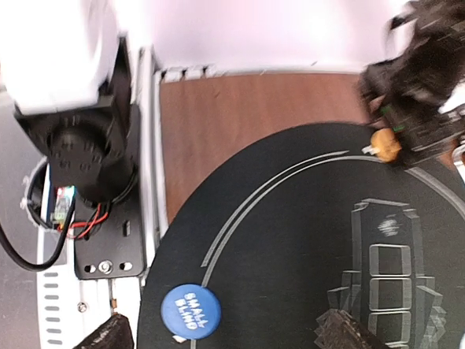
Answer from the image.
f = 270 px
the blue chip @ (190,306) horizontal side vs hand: left
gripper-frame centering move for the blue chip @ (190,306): left: 3 cm; down: 9 cm
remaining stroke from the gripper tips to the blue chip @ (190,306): 9 cm
